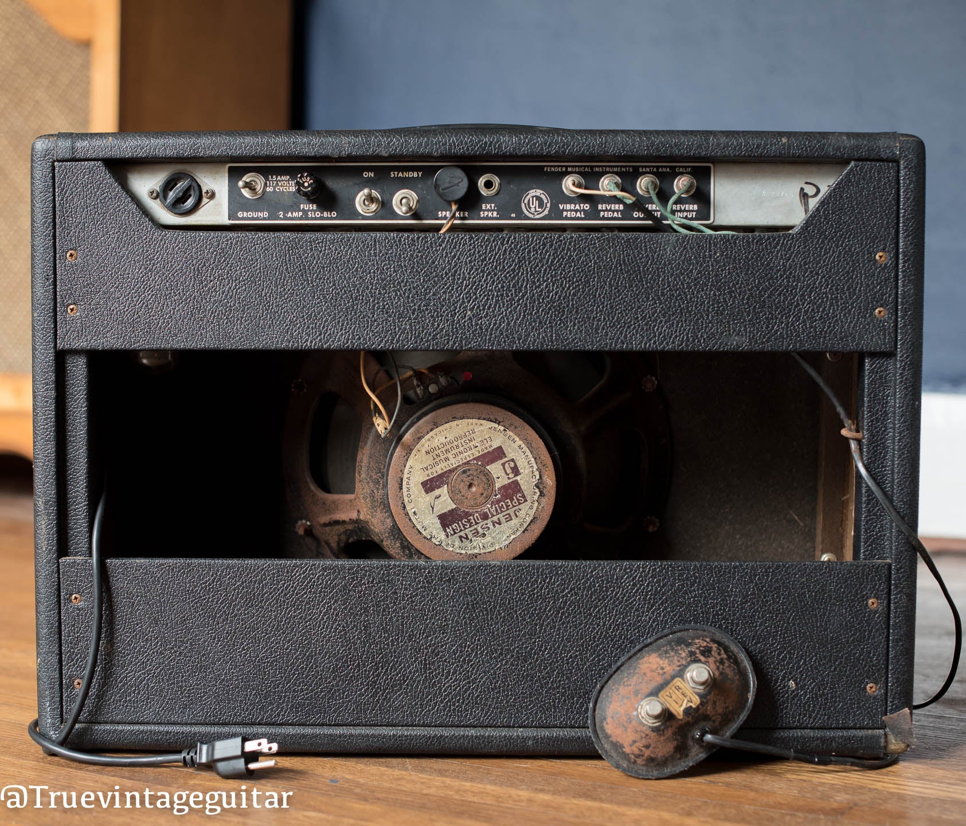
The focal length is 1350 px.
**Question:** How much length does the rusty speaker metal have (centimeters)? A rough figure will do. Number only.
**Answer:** 30

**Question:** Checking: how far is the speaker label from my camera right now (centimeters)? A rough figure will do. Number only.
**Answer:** 99

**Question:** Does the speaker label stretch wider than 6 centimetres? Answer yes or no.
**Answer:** Yes

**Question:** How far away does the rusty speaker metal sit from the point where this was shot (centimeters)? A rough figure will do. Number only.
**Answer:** 100

